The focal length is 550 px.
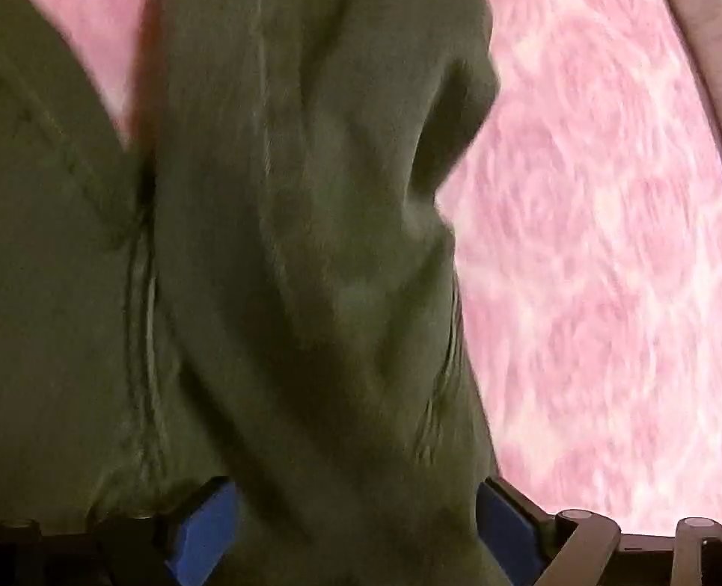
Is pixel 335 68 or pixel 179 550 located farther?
pixel 335 68

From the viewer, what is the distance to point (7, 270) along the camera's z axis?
13.1 cm

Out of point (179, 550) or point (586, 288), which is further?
point (586, 288)

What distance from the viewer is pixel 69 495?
13.7 cm

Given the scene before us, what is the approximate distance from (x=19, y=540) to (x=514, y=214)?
26.0 cm

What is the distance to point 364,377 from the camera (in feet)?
0.518

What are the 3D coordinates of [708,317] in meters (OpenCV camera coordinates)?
(0.287, 0.012, 0.398)

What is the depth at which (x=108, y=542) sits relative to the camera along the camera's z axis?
0.073 metres

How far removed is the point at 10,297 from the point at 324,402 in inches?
3.73

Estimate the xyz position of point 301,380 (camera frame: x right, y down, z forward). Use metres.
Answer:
(-0.017, 0.025, 0.158)

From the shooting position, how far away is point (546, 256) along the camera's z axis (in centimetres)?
29.0

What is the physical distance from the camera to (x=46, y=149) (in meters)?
0.140

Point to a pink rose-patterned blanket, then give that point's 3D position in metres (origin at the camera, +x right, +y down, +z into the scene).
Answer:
(593, 211), at (0.141, -0.052, 0.317)

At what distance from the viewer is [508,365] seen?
0.885 ft

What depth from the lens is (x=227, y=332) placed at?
15.9cm

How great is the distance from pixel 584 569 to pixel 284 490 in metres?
0.111

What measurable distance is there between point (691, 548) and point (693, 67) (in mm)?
504

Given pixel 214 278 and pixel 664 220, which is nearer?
pixel 214 278
